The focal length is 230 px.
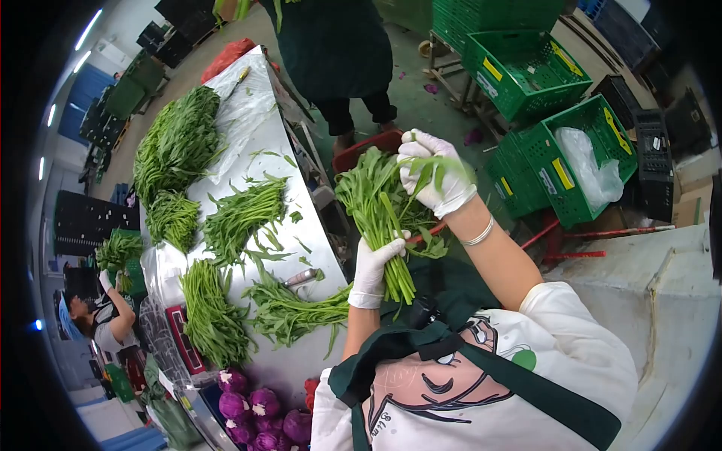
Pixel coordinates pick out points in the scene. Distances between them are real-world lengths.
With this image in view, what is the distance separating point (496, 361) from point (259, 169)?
0.767 meters

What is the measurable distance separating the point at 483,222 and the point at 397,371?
8.45 inches

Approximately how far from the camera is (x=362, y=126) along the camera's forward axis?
148.3 cm

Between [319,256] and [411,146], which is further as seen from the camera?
[319,256]

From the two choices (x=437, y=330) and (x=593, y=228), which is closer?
(x=437, y=330)

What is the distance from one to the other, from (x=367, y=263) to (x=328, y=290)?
29.6 centimetres

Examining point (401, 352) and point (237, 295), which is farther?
point (237, 295)

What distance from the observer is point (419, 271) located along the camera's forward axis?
22.70 inches

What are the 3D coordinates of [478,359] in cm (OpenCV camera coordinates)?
(11.1, 14.2, 20.6)

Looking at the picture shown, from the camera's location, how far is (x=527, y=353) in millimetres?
173

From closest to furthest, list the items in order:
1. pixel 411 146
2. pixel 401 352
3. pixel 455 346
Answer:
pixel 455 346
pixel 411 146
pixel 401 352

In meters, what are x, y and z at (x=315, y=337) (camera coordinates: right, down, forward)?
(-0.174, 0.302, 0.578)

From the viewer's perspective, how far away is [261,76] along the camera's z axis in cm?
72.2

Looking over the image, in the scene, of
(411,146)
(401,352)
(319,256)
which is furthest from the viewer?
(319,256)

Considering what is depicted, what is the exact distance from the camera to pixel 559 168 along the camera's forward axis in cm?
61.9

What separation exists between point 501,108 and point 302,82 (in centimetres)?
82.3

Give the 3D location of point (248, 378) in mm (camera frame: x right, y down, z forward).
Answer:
(-478, 553, 620)

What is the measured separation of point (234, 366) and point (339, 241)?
0.641 metres

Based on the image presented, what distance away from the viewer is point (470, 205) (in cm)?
26.4

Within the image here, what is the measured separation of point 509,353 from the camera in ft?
0.626

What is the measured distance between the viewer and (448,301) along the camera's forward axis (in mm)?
353

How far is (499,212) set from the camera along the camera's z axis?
1253 millimetres

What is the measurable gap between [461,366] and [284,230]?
0.572 metres
